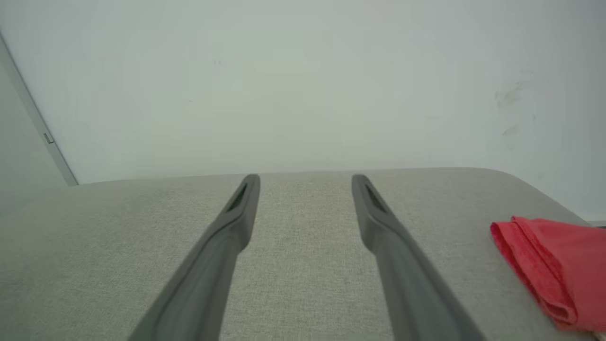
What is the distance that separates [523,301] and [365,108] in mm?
488

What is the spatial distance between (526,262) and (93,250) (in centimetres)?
53.4

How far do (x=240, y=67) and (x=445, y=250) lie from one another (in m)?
0.59

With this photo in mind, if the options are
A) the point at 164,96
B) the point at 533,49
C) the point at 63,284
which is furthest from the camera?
the point at 164,96

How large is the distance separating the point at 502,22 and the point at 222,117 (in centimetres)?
71.3

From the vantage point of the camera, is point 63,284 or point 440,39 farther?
point 440,39

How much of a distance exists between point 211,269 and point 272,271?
8.48 inches

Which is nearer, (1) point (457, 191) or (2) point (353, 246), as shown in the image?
(2) point (353, 246)

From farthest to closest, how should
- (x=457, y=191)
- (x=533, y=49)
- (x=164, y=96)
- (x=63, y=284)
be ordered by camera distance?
(x=164, y=96), (x=533, y=49), (x=457, y=191), (x=63, y=284)

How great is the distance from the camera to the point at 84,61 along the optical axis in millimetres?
653

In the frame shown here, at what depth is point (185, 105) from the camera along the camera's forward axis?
26.25 inches

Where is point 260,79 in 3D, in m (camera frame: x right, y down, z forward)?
(-0.109, -0.229, 0.610)

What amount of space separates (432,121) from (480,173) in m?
0.19

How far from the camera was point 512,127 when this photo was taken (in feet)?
1.89

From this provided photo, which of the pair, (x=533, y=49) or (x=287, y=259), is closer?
(x=287, y=259)

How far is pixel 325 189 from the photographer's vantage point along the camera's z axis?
16.65 inches

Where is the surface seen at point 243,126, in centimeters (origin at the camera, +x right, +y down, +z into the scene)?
(-16.8, -11.5, 66.8)

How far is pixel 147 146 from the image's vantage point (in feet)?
2.43

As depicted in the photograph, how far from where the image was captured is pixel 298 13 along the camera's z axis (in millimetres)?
540

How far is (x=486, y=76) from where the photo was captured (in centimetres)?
53.8

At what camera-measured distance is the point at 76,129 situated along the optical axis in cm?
75.3

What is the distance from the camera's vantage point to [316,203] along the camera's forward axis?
376mm

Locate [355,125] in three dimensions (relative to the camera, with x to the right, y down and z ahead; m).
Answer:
(0.143, -0.112, 0.626)
